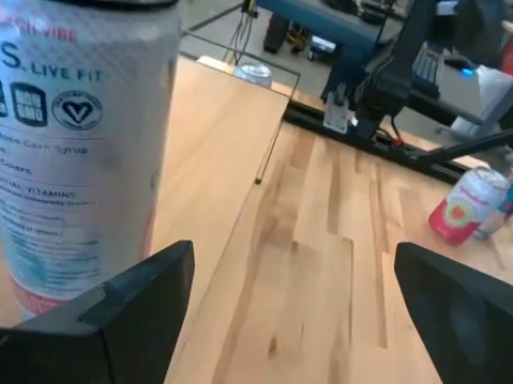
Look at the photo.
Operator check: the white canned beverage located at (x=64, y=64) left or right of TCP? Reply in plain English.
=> Relative to my fingers, the white canned beverage located at (x=64, y=64) is on my left.
